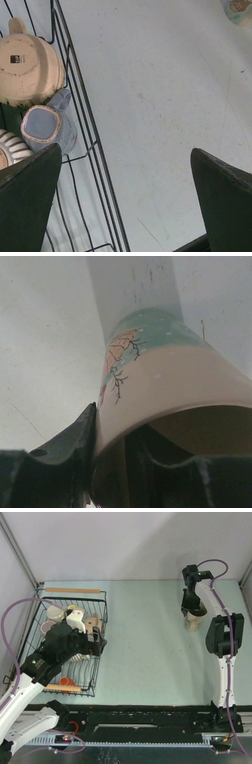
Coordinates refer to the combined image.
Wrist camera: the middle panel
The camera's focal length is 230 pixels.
**How far do I need to slide sideways to line up with the mug at <182, 382>?**
29 mm right or so.

